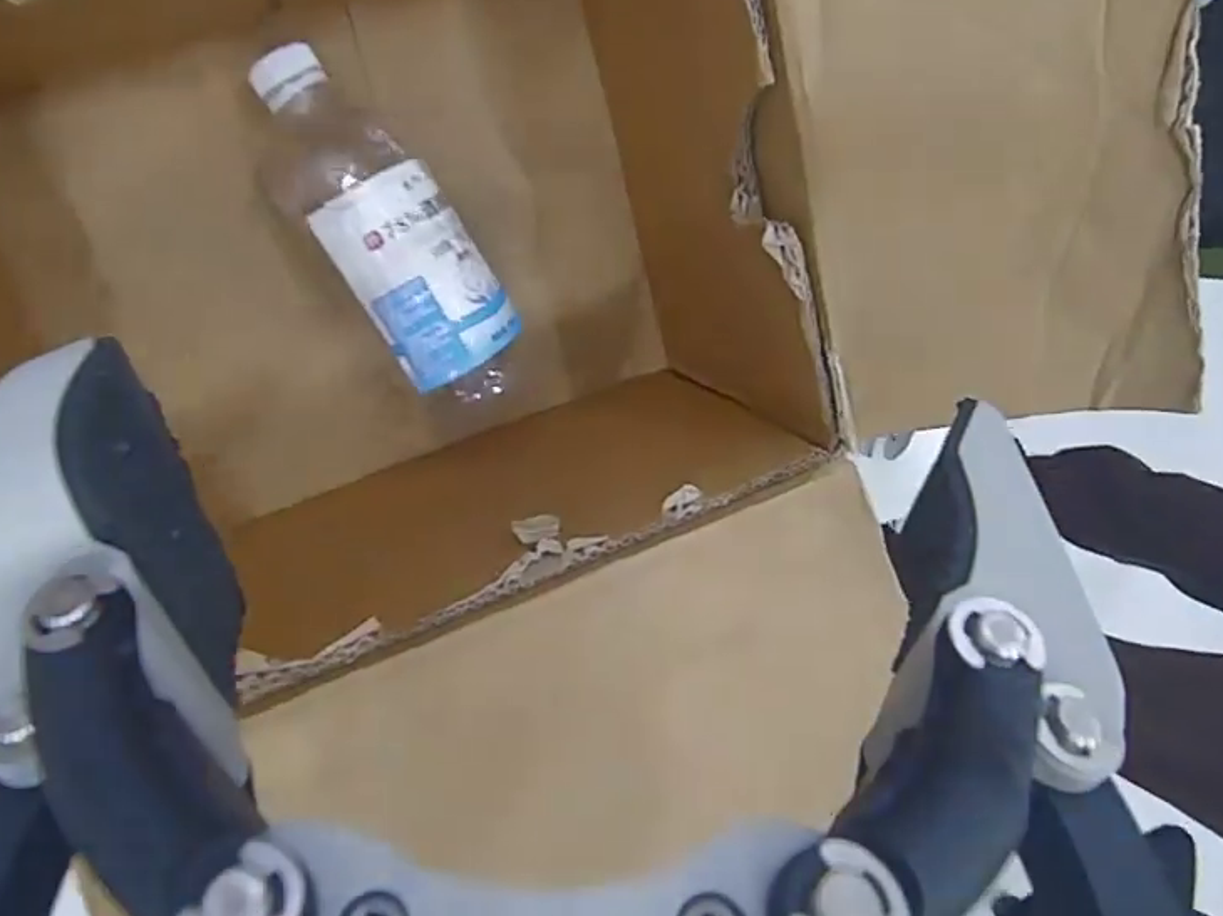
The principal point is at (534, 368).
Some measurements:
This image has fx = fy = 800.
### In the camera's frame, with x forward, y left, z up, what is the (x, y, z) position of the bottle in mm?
[339, 91, 83]

